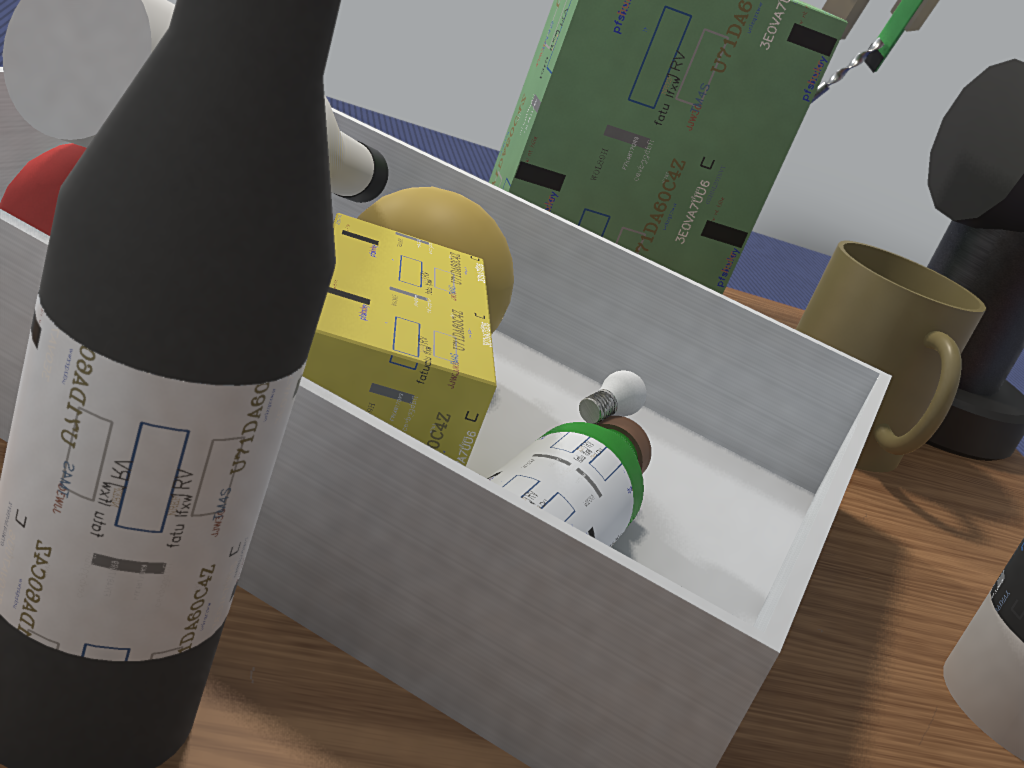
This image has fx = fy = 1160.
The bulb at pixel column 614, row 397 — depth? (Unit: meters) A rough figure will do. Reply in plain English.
The distance from the camera to the bulb at pixel column 614, row 397 is 0.49 m.
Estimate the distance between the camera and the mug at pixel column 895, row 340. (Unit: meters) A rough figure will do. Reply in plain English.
The mug at pixel column 895, row 340 has a depth from the camera of 0.62 m.
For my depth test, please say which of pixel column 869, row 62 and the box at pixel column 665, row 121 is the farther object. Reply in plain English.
Comparing pixel column 869, row 62 with the box at pixel column 665, row 121, the object at greater depth is pixel column 869, row 62.
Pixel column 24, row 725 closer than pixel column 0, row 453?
yep
